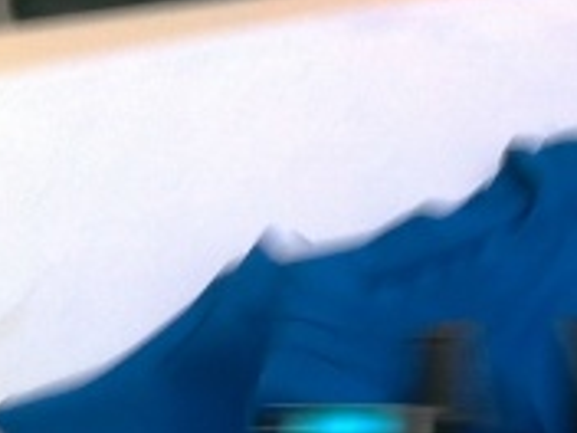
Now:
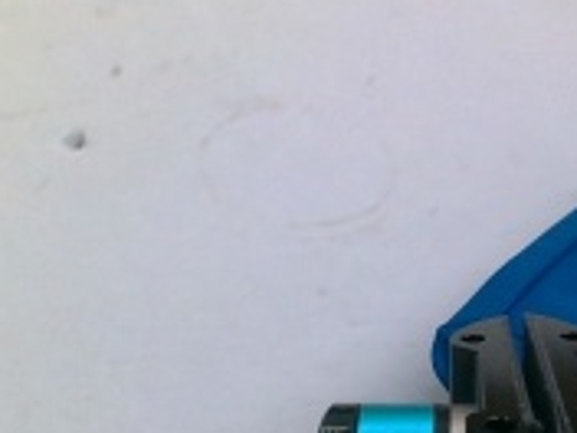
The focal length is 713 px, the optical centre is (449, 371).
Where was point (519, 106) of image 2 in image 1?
[184, 202]
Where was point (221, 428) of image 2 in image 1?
out of view
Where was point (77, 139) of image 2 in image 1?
out of view
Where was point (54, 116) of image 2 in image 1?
out of view
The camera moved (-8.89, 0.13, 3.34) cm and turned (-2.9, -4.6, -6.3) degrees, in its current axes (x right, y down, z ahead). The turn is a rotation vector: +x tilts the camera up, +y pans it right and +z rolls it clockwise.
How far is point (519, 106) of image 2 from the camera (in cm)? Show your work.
Match in image 1: (184, 202)
Lens distortion: small
Without the rotation = (184, 202) rotated by (2.9, 4.6, 6.3) degrees = (266, 143)
Parallax in x = 266 - 519 = -253 px
Pixels from centre = 266 - 449 = -183 px
Depth = (focal length * move right - pixels from centre * move ahead) / parallax = (713 * (-8.89) - (-183) * 3.34) / (-253) = (-6338.57 - (-611.22)) / (-253) = -5727.35 / (-253) = 22.6 cm
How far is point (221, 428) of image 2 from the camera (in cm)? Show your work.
Match in image 1: out of view, so can't triangulate
Depth ≈ 13.2 cm
